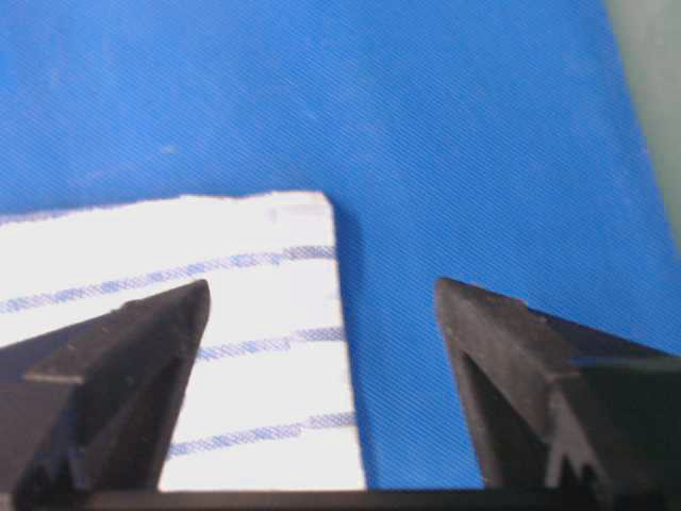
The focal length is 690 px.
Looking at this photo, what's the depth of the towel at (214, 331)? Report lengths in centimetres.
The depth is 22.5 centimetres.
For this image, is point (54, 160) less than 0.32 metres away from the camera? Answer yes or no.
Yes
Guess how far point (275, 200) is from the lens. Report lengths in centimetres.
Approximately 23.5 centimetres.
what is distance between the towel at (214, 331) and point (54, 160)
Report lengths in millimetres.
It comes to 79 millimetres.
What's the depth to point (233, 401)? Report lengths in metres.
About 0.223 metres.
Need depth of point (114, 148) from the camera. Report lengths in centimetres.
Around 23.4 centimetres.
